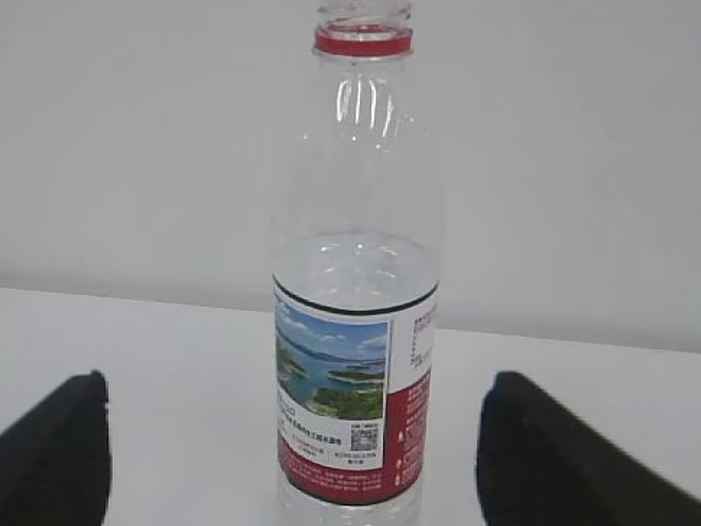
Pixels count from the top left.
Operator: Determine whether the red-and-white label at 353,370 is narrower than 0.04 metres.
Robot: No
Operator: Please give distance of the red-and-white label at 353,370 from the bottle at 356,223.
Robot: 0.05 metres
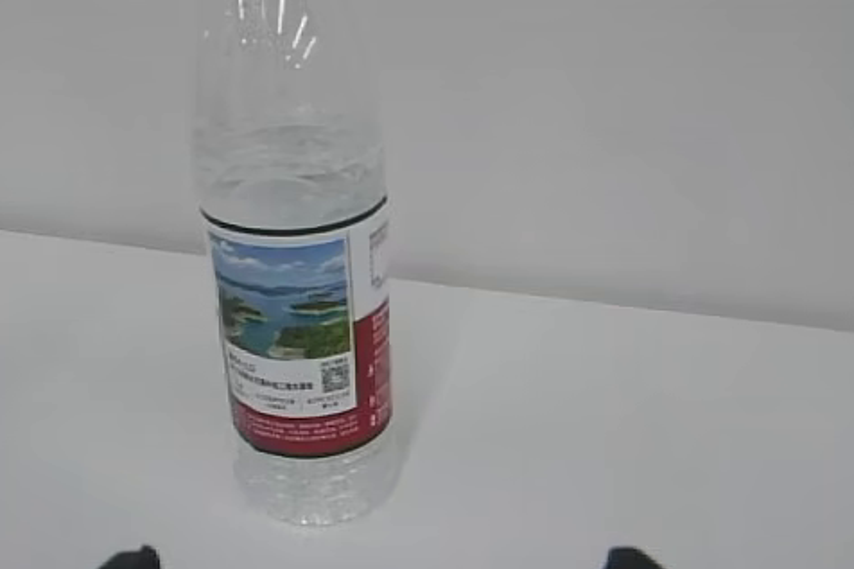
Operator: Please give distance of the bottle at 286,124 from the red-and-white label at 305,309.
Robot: 0.06 metres
